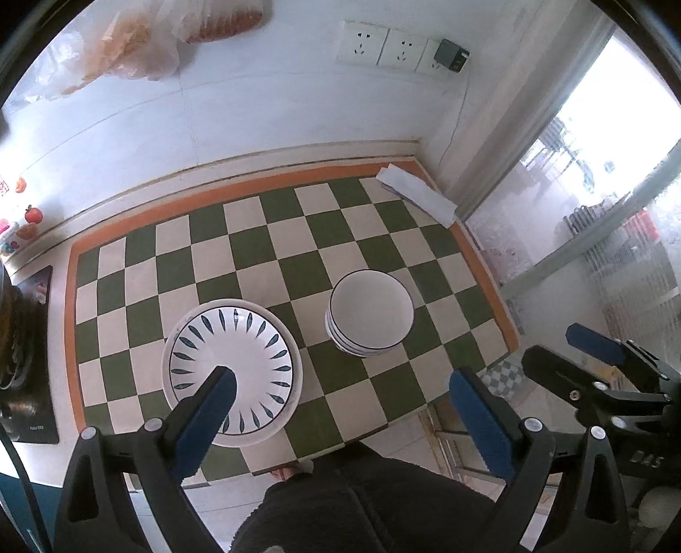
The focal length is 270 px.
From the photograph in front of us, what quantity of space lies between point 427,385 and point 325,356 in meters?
0.181

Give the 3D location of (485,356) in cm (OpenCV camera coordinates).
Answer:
(28.6, 15.3, 45.4)

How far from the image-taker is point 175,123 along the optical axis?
359 millimetres

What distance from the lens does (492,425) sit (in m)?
0.070

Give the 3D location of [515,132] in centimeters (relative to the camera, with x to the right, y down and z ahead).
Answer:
(38.8, -33.0, 44.0)

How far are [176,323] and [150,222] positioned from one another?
0.236 m

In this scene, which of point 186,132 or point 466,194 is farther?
point 466,194

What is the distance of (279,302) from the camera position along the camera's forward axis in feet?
1.409

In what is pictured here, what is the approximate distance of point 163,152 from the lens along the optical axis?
1.313ft

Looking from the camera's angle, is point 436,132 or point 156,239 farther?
point 436,132

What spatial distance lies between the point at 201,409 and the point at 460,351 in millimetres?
469

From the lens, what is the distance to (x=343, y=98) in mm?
462

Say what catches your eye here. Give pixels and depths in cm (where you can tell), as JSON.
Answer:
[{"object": "folded white cloth", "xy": [420, 196], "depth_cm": 58.3}, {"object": "green-and-cream checked mat", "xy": [270, 239], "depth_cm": 47.8}, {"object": "wall sockets", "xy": [383, 50]}]

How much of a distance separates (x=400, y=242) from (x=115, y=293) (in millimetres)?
576

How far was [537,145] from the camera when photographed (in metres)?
0.421

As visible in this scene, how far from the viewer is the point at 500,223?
601 millimetres

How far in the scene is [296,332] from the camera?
0.414 m

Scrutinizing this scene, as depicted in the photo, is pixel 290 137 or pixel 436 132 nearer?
pixel 290 137
